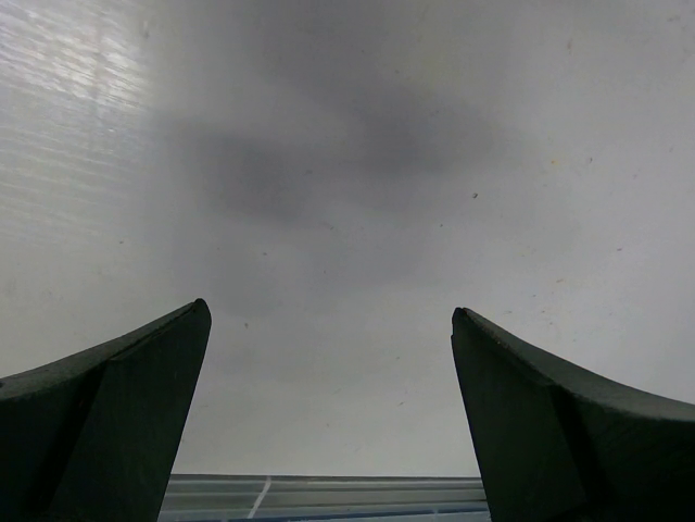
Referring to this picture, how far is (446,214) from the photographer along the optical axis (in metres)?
0.222

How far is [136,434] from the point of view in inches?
3.94

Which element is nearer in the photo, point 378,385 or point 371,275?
point 371,275

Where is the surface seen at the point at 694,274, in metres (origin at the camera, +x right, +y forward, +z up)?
(0.254, 0.307, -0.008)

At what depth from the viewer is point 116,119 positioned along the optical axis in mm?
160

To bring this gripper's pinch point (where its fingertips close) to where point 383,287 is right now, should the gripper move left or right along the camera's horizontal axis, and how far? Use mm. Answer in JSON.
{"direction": "right", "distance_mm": 28}

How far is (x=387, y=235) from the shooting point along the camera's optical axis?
0.729 ft

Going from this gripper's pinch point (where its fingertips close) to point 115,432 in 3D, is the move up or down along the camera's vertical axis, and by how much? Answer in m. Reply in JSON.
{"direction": "down", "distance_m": 0.019}

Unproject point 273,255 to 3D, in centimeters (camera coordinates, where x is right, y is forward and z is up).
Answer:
(-3.7, 21.5, 0.4)

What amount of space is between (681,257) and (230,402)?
0.323 metres

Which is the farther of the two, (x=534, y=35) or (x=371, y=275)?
(x=371, y=275)

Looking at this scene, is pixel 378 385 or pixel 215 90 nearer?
pixel 215 90

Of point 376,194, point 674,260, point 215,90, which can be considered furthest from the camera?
point 674,260

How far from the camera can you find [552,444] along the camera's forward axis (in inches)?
3.02

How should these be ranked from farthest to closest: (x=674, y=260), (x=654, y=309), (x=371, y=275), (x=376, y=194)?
(x=654, y=309)
(x=674, y=260)
(x=371, y=275)
(x=376, y=194)

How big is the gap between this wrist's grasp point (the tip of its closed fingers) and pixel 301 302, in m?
0.091

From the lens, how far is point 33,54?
0.142 meters

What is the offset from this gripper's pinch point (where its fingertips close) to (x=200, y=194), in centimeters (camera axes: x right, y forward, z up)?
(-5.8, 3.6, 4.8)

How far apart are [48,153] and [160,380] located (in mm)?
111

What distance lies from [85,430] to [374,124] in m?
0.151

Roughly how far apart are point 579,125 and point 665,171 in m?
0.075

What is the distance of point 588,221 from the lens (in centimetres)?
24.8

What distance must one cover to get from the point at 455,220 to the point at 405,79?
8.1 centimetres

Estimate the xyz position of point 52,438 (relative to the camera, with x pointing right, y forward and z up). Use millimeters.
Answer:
(-50, 72, -30)

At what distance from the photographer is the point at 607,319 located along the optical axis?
31.8cm

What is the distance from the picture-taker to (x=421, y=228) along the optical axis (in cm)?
22.4

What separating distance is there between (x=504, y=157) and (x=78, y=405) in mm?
198
